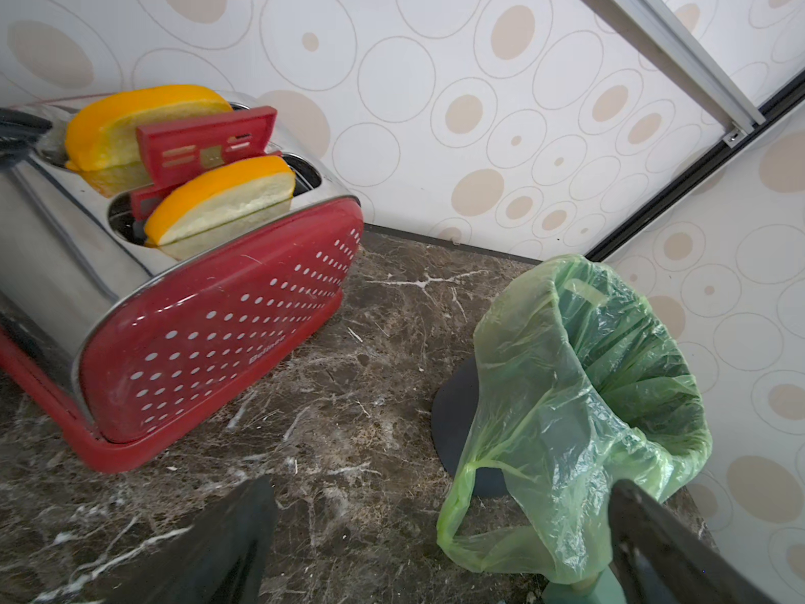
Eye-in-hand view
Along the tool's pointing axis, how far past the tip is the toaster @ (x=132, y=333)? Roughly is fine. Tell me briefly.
10 cm from the fingertips.
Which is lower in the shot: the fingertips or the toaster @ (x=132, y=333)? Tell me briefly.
The fingertips are lower in the shot.
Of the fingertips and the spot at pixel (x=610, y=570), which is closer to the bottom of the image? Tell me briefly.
The spot at pixel (x=610, y=570) is closer to the bottom edge than the fingertips.
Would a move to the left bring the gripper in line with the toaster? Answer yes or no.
yes
